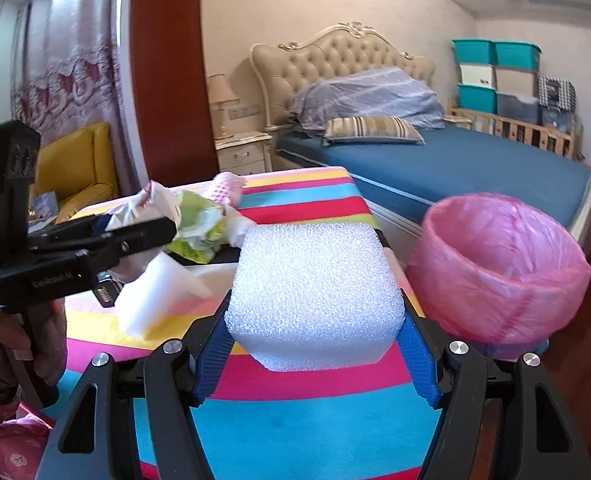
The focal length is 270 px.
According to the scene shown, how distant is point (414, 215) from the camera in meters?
0.88

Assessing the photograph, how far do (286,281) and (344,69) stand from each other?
7.730 ft

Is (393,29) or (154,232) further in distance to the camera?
(393,29)

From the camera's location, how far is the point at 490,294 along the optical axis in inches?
7.44

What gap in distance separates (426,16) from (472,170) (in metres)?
2.70

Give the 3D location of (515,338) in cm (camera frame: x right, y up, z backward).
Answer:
(21.2, -10.1, -18.0)

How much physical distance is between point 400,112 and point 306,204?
168.1 centimetres

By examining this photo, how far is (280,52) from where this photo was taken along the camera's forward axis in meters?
1.69

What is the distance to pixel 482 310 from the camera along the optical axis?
20.0 centimetres

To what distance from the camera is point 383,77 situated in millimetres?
1670

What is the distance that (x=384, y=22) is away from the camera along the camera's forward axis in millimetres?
1897

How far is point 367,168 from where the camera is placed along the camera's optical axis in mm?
1072

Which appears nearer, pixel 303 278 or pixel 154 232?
pixel 303 278

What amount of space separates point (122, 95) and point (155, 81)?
37.55 inches

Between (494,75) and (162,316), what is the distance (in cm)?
347.8

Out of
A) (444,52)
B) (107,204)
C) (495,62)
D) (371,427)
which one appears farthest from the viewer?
(444,52)

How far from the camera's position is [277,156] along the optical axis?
79.57 inches

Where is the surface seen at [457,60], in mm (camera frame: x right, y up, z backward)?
(1988, 2240, -2294)

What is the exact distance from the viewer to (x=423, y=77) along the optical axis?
220.2cm

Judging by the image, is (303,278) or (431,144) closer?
(303,278)

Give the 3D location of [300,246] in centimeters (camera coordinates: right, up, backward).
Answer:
(0.2, -0.3, -12.2)

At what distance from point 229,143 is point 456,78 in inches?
117.08

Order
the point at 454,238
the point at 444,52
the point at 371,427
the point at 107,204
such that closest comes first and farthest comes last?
the point at 371,427
the point at 454,238
the point at 107,204
the point at 444,52
